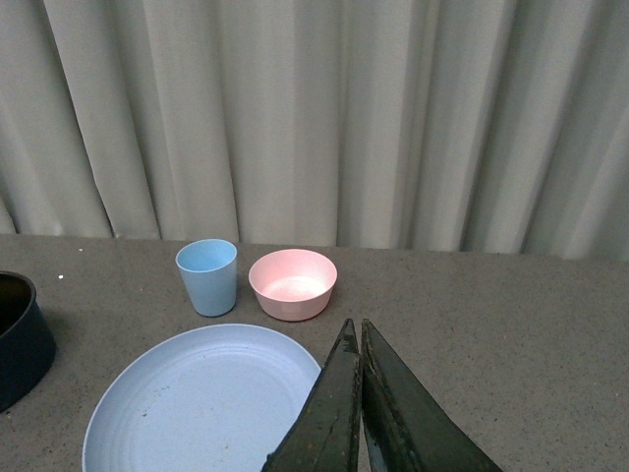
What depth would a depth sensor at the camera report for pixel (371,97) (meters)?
0.571 m
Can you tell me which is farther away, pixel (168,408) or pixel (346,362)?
pixel (168,408)
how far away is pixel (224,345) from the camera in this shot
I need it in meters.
0.462 m
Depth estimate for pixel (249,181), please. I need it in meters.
0.646 m
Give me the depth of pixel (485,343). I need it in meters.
0.482 m
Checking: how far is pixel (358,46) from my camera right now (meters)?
0.547 m
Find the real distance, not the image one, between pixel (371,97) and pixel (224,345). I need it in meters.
0.398 m
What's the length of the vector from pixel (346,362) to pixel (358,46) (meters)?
0.555 m
